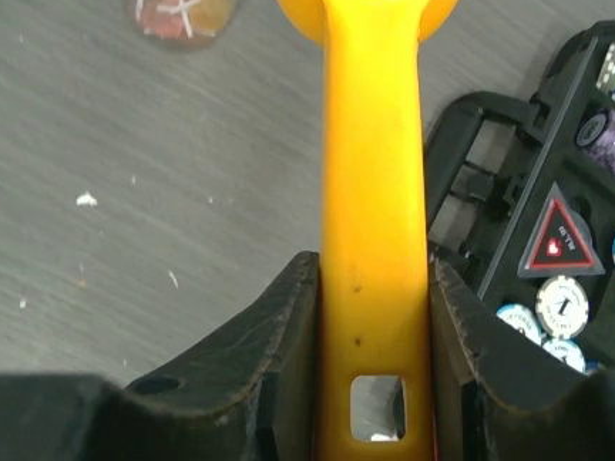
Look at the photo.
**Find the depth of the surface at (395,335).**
4.8 inches

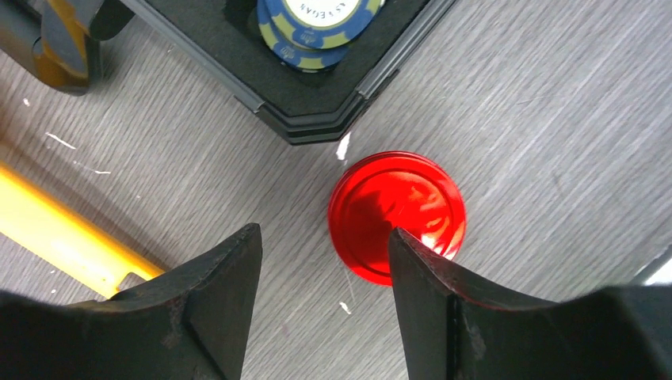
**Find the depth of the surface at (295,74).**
4.5 inches

